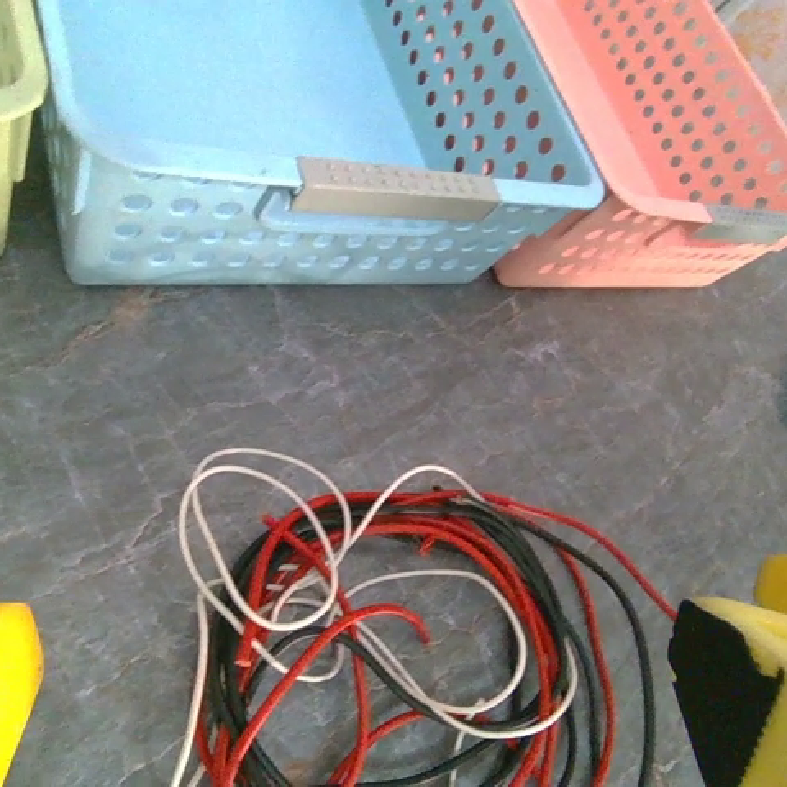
For the quickest grab of the pink basket at x=714, y=184, should the gripper parked at the right or left edge of the picture be used?
(1) left
(2) right
Answer: (2)
Moving the pink basket at x=714, y=184 away from the photo's centre by pushing: which side is the pusher on, right or left?
(1) left
(2) right
Answer: (1)
